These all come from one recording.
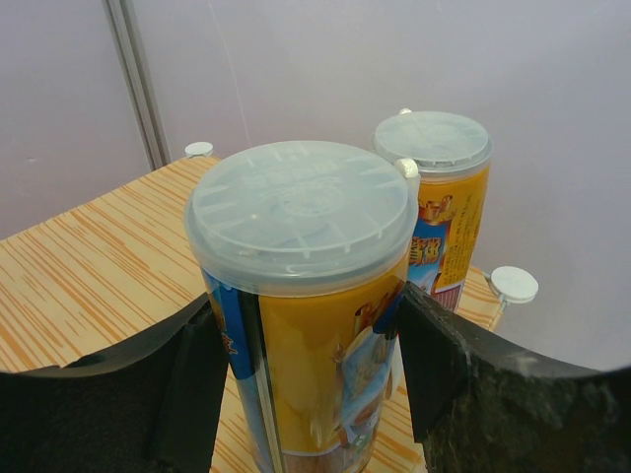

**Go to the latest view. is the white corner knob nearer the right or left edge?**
right

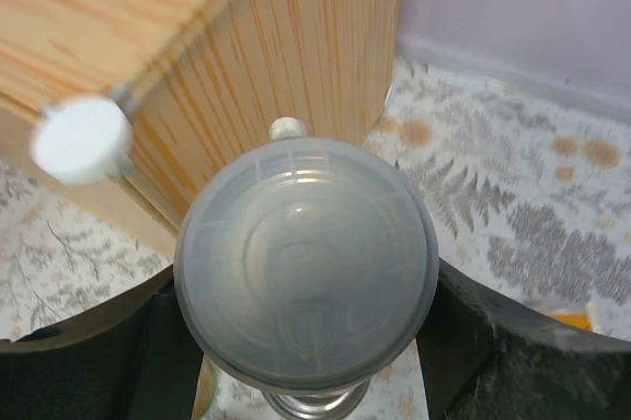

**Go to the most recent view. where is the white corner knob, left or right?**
left

